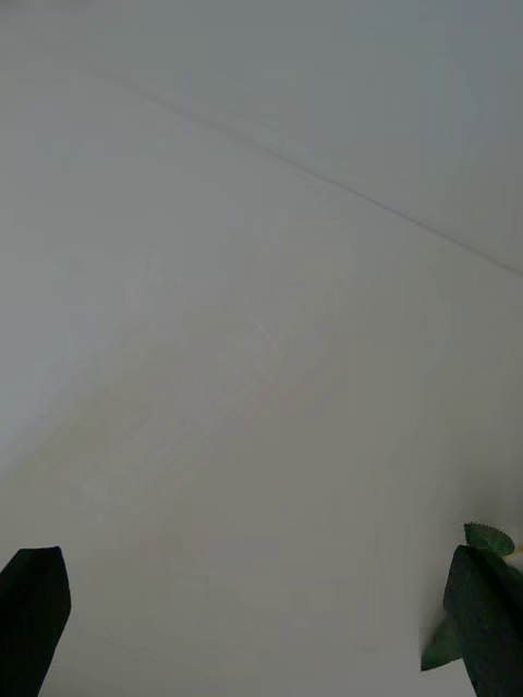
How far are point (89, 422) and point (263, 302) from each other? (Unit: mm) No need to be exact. 166 mm
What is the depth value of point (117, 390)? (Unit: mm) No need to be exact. 337 mm
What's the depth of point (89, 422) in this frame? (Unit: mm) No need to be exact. 334 mm
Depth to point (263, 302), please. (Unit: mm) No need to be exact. 346 mm
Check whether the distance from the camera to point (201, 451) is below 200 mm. no
